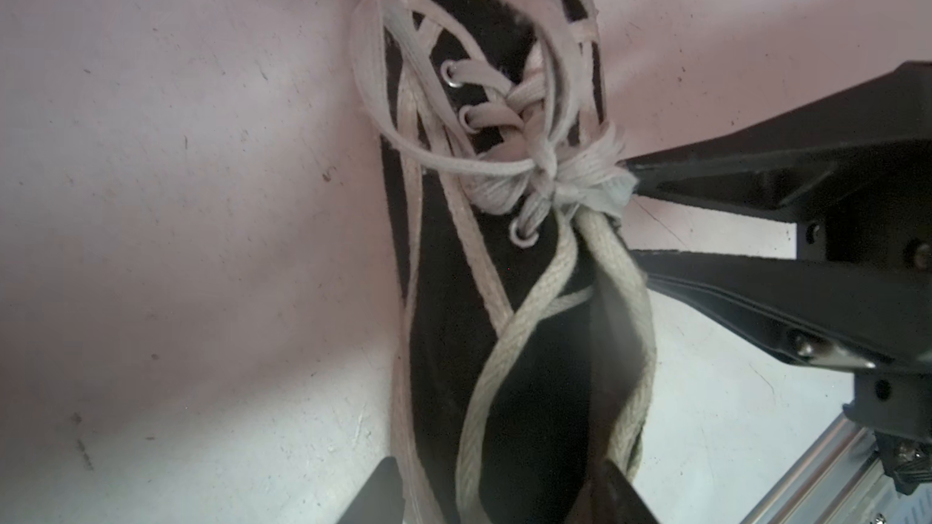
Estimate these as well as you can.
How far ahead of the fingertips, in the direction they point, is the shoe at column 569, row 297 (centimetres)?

4.3 cm

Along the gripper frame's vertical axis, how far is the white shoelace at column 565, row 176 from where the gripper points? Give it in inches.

up by 2.2 in

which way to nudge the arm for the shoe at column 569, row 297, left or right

right

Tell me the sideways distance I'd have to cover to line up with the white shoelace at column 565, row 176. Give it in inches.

right by 0.8 in

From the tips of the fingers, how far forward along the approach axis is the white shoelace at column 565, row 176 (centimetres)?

4.6 cm

